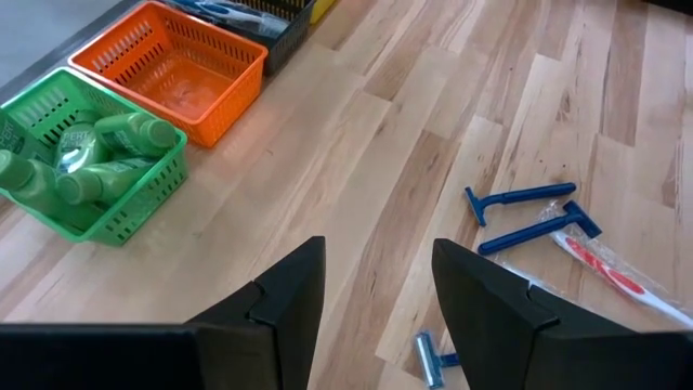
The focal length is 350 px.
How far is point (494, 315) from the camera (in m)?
0.070
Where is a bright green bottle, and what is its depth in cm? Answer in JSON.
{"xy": [27, 177], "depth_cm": 22.8}
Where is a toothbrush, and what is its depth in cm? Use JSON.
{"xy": [636, 291], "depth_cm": 30.1}
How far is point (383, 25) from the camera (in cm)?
46.3
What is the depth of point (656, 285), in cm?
31.3
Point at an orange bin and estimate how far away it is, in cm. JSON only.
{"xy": [174, 63], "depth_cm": 40.1}
